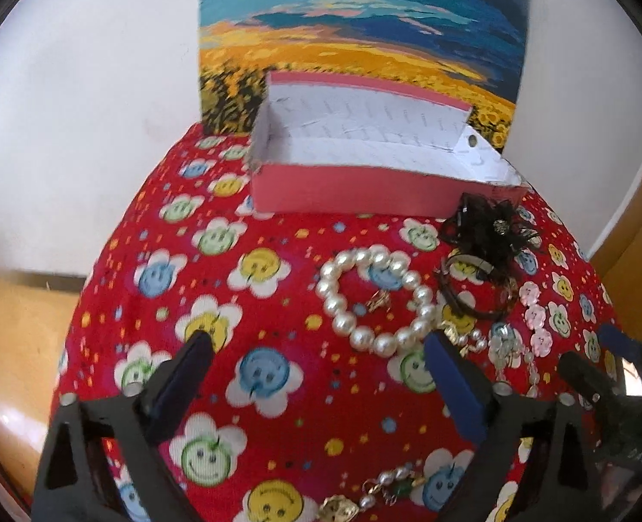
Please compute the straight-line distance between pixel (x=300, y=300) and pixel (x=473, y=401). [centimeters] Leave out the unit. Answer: 11.8
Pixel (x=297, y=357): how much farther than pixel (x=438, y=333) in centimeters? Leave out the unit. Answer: 4.0
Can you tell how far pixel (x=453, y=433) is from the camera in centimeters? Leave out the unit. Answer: 10.9
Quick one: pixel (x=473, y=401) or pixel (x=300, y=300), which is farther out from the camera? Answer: pixel (x=300, y=300)
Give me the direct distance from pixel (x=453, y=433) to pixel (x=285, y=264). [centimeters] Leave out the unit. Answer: 15.1
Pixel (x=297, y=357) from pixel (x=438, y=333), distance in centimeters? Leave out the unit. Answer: 7.6
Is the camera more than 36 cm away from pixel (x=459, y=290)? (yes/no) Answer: No
